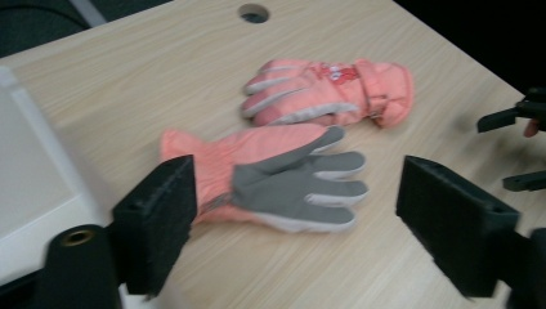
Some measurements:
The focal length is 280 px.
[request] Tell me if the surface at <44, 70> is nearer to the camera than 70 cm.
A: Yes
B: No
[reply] A
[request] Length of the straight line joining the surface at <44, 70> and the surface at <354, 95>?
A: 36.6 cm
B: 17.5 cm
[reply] A
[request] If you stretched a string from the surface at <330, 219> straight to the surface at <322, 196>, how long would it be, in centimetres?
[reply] 2.4 cm
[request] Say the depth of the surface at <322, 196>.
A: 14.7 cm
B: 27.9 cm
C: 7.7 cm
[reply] B
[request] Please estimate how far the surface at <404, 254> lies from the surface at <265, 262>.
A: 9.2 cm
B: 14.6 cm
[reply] B
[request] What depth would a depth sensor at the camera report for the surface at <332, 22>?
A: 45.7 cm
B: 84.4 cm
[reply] A
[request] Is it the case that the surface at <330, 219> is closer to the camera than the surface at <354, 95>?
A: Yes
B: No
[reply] A
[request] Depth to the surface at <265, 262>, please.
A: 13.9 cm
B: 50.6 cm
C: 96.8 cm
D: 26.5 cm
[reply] D
